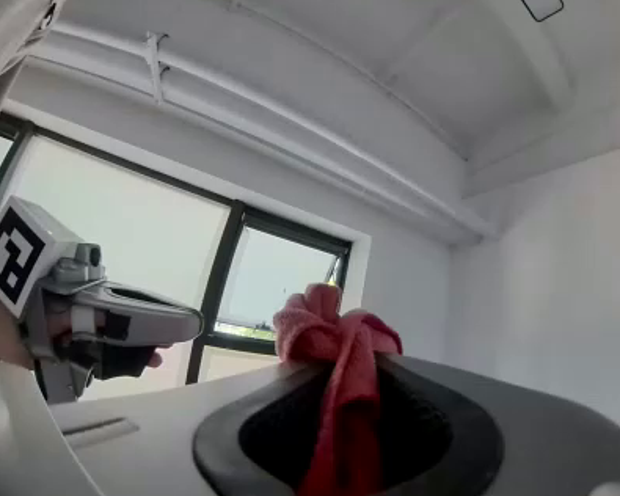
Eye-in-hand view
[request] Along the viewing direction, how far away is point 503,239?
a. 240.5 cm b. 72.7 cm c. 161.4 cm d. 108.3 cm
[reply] c
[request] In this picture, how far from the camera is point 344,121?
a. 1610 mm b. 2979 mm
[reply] a
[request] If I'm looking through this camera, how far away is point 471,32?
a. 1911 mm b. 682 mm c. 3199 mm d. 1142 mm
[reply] d
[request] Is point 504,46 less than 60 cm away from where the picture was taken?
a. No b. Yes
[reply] a
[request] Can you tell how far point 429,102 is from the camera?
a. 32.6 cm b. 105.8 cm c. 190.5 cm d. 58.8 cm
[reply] c
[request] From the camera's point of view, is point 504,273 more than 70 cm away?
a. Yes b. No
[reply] a
